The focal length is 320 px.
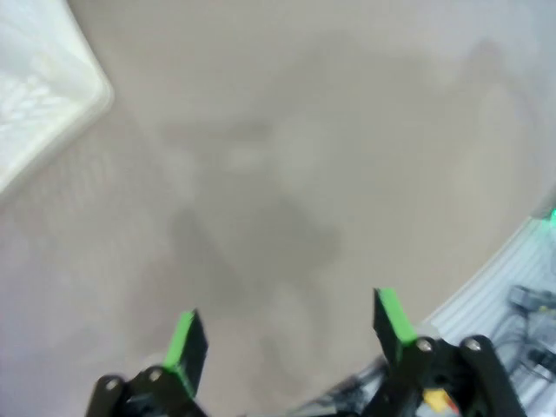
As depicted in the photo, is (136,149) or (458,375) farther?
(136,149)

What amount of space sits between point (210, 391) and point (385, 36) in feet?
1.15

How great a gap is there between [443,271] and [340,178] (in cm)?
16.6

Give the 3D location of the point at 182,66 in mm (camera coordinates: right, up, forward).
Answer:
(-65, 106, 202)

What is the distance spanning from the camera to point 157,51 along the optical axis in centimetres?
19.5

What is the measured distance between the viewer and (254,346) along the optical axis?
0.25 metres

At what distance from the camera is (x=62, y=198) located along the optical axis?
18.9 cm

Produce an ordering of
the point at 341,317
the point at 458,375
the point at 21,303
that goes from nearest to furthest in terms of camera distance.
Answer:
the point at 458,375
the point at 21,303
the point at 341,317

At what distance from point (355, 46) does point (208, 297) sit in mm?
237

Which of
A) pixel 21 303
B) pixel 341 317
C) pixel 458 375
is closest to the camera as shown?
pixel 458 375

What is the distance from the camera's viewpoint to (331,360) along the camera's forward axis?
273mm

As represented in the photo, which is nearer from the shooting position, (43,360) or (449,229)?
(43,360)

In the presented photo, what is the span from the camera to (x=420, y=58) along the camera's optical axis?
25.3cm

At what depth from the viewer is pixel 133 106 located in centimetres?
19.6

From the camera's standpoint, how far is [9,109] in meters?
0.16

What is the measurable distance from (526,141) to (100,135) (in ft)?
1.58

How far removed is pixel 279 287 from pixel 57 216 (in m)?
0.18

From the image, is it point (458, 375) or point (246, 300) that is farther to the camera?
point (246, 300)

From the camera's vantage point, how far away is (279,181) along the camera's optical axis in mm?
234

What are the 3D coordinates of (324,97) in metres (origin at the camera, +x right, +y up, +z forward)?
(0.041, 0.093, 0.235)

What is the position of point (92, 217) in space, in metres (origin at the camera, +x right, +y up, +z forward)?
(-0.127, -0.002, 0.198)

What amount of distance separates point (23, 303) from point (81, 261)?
0.221ft

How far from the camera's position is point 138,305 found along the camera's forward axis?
0.21m
